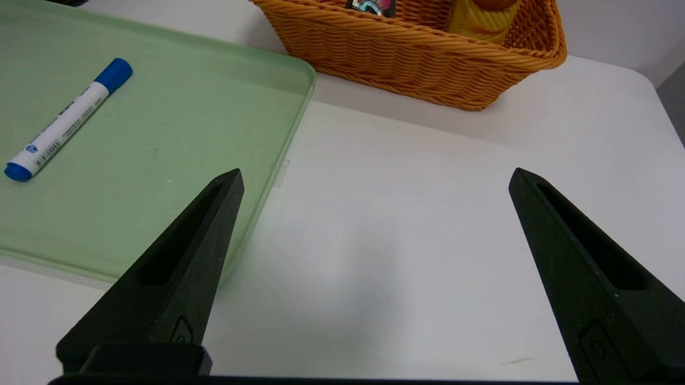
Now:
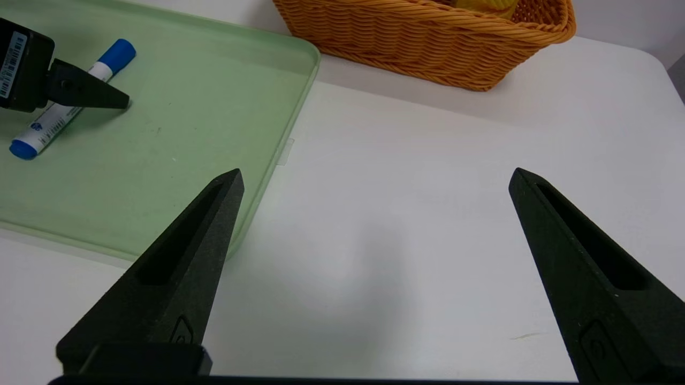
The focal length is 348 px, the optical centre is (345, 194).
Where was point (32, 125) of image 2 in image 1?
[27, 147]
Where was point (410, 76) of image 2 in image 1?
[405, 96]
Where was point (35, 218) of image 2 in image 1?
[29, 243]
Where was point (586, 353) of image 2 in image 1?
on the gripper
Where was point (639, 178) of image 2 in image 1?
[629, 199]
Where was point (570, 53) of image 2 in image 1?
[562, 72]
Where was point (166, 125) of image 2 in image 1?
[162, 146]
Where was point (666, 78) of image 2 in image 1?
[654, 98]
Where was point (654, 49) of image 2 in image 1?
[644, 69]
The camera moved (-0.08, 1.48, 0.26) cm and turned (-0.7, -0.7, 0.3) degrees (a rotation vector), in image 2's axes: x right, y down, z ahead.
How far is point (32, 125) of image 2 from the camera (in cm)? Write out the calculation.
Match in image 1: (27, 147)
Lens distortion: small
With the camera's turn undone = (27, 147) rotated by (0.7, 0.7, -0.3) degrees = (34, 145)
Shift in y = 145 - 125 = 20 px
Pixels from centre = 145 - 194 = -49 px
Depth = (focal length × move down - pixels from centre × move ahead) / shift = (348 × 1.48 - (-49) × 0.26) / 20 = (515.04 - (-12.74)) / 20 = 527.78 / 20 = 26.4 cm
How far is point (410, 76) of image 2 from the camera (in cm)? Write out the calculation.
Match in image 1: (405, 96)
Lens distortion: small
With the camera's turn undone = (405, 96) rotated by (0.7, 0.7, -0.3) degrees = (409, 91)
Shift in y = 91 - 76 = 15 px
Pixels from centre = 91 - 194 = -103 px
Depth = (focal length × move down - pixels from centre × move ahead) / shift = (348 × 1.48 - (-103) × 0.26) / 15 = (515.04 - (-26.78)) / 15 = 541.82 / 15 = 36.1 cm
